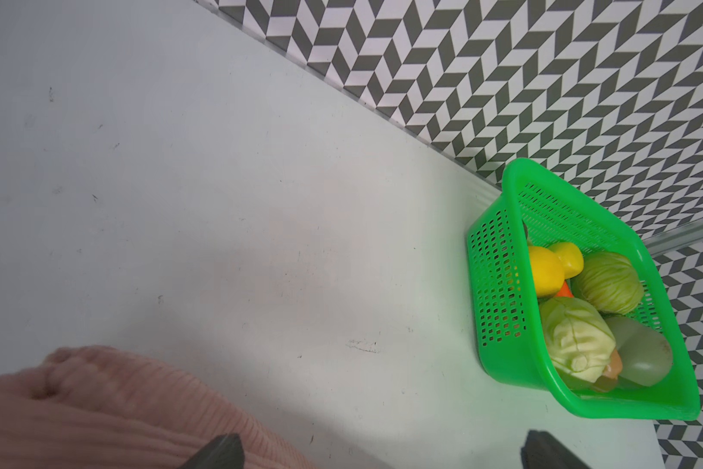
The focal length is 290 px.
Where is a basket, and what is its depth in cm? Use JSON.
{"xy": [540, 200], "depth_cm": 38.6}
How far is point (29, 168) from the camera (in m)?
0.20
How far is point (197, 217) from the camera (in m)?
0.24
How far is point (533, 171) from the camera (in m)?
0.36
